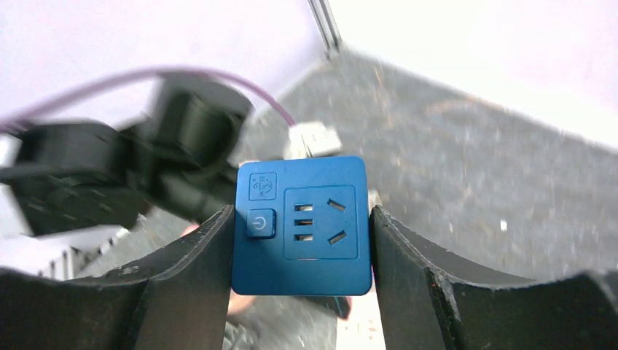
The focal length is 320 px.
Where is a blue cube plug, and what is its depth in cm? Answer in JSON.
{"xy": [301, 238], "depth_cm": 12.9}
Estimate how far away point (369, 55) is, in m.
0.621
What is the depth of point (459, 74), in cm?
49.3
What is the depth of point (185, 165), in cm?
25.3
